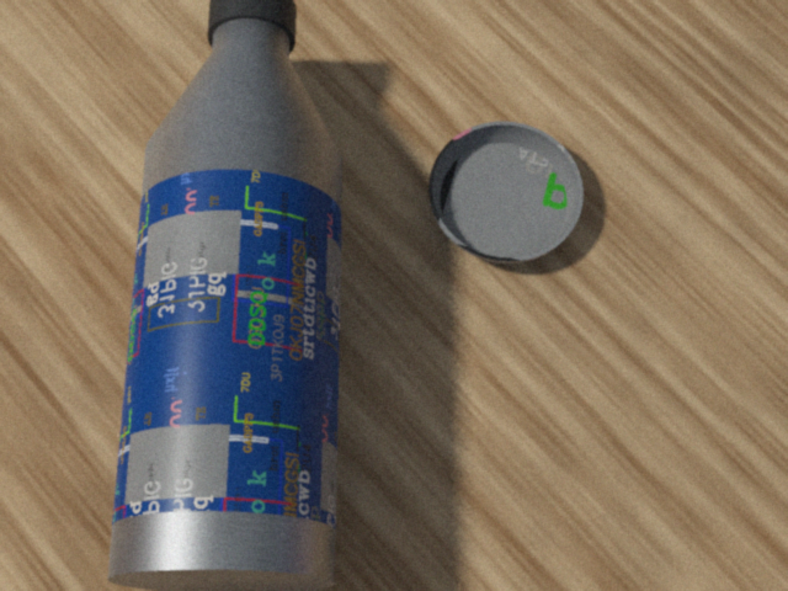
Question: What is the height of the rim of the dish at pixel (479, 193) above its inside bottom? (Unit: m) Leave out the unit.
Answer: 0.008

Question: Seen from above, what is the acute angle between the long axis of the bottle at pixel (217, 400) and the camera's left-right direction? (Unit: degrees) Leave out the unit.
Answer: 90

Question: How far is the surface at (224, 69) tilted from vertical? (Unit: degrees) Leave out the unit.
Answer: 60

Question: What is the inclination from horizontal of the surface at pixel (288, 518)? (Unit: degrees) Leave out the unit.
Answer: 38

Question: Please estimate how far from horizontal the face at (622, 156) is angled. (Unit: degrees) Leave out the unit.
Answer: 0

